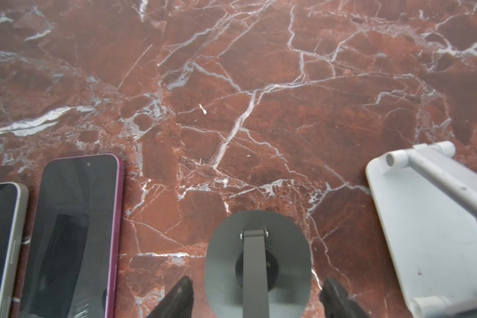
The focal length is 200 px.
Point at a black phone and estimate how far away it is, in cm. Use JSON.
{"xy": [66, 303], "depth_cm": 14.8}
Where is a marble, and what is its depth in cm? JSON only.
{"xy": [246, 101], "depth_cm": 18.9}
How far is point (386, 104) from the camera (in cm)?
18.0
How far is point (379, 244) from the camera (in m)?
0.152
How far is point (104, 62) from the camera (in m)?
0.211
